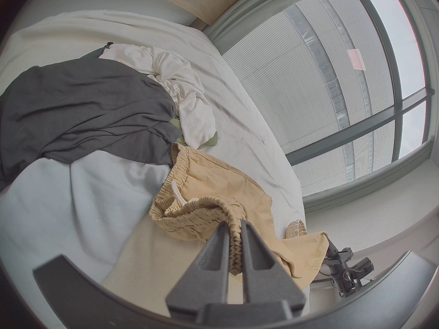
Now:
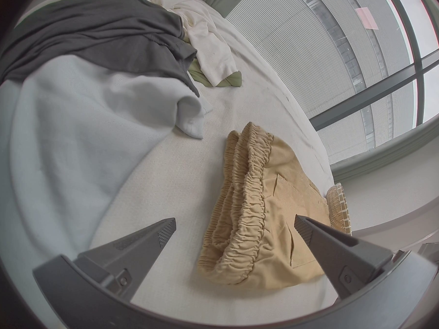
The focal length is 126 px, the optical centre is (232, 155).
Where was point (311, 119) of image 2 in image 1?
[290, 153]
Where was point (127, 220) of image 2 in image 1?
[139, 240]
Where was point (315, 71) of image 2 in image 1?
[296, 112]
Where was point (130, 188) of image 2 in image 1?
[141, 224]
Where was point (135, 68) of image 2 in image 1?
[143, 159]
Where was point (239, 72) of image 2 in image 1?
[216, 133]
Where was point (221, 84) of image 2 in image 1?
[199, 147]
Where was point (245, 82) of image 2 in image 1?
[221, 138]
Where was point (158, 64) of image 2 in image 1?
[157, 157]
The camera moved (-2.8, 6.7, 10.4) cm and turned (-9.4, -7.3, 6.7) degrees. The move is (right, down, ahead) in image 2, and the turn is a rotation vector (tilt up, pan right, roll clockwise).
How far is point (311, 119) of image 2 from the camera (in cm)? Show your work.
In image 1: (290, 153)
Lens distortion: too large to triangulate
Depth by eye ≈ 125.3 cm
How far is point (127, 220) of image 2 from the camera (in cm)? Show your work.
In image 1: (139, 240)
Lens distortion: too large to triangulate
Depth by eye ≈ 6.8 cm
